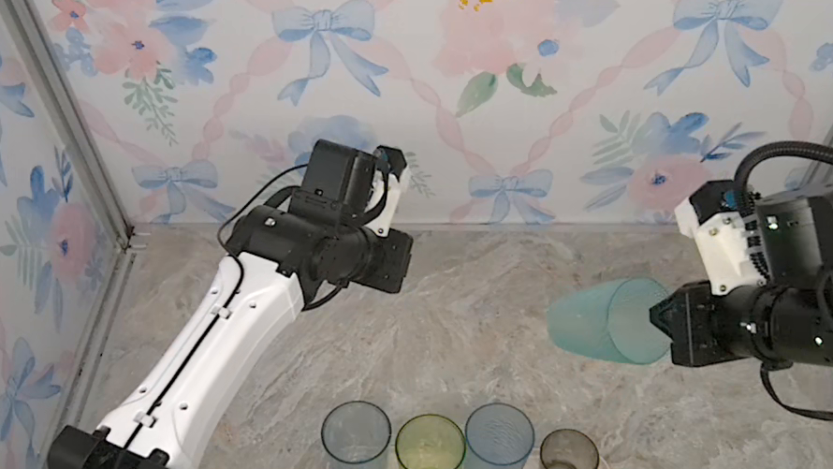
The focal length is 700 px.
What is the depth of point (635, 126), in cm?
113.7
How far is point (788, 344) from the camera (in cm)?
50.5
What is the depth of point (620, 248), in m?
1.232
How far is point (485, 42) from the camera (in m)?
1.022
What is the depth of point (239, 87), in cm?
107.6
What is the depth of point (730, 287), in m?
0.573
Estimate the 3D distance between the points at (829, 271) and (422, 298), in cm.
73.9
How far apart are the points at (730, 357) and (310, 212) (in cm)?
38.2
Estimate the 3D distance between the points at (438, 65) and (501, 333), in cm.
42.2
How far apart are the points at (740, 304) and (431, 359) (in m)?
0.583
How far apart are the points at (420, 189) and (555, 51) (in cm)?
33.0
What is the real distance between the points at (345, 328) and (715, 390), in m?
0.570
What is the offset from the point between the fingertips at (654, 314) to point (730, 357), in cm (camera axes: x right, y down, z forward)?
3.1, 3.4, -9.3
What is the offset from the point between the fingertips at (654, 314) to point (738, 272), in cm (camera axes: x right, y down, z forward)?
3.3, -3.5, -10.4
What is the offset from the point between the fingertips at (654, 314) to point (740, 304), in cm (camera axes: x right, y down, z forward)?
2.4, -0.9, -12.6
